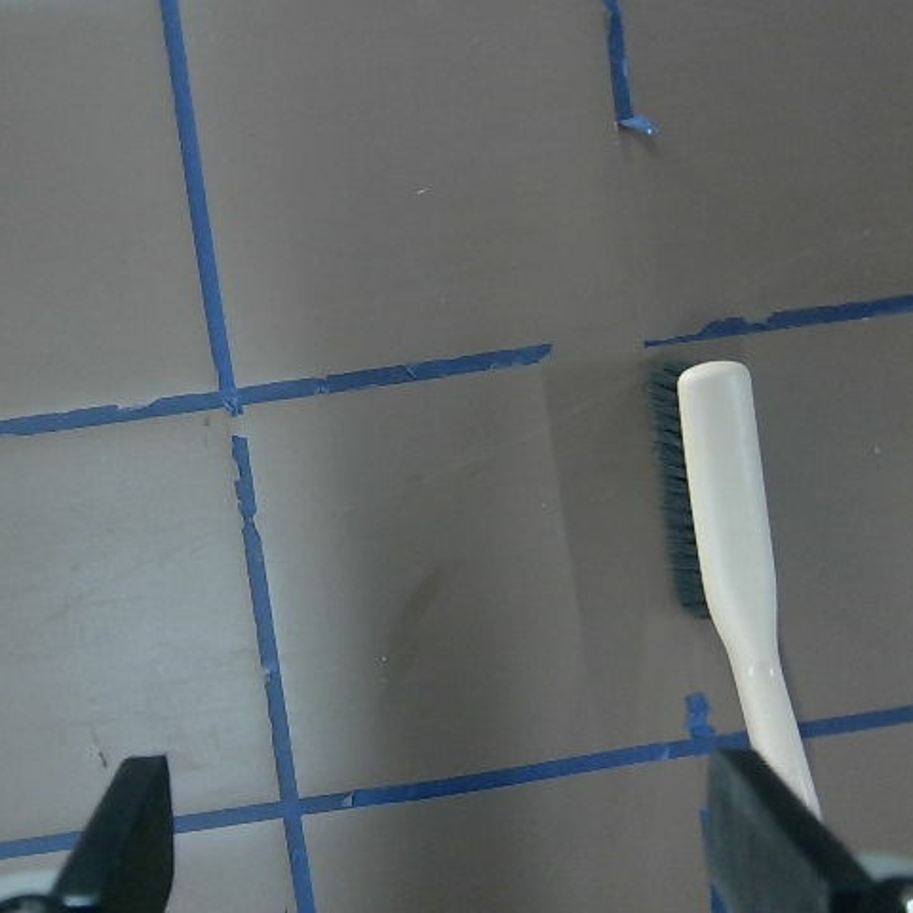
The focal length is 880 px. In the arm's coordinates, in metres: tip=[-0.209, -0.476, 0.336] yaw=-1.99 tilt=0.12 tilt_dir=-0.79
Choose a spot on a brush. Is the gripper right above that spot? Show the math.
Brush: at (716, 514)
Where the gripper would land: (366, 560)
Error right in the picture ≈ 0.178 m
Error up in the picture ≈ 0.025 m
Picture right, in the arm's axes = (cos(yaw), sin(yaw)) = (cos(-1.99), sin(-1.99)) = (-0.407, -0.913)
Picture up, in the arm's axes = (-sin(yaw), cos(yaw)) = (0.913, -0.407)
Move = error right × picture right + error up × picture up = 0.178 × (-0.407, -0.913) + 0.025 × (0.913, -0.407) = (-0.050, -0.173) m
Goal = tip + move = (-0.209, -0.476) + (-0.050, -0.173) = (-0.259, -0.649) m
Length of the move = √((-0.050)² + (-0.173)²) = 0.180 m
Lined up (within 0.02 m)? 0.180 ≥ 0.02, so no
